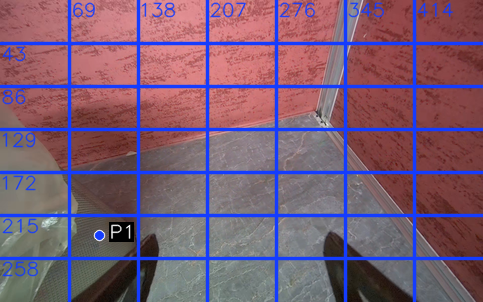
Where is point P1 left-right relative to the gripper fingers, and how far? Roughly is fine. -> Left by 208 mm
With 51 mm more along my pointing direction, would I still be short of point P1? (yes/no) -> Yes
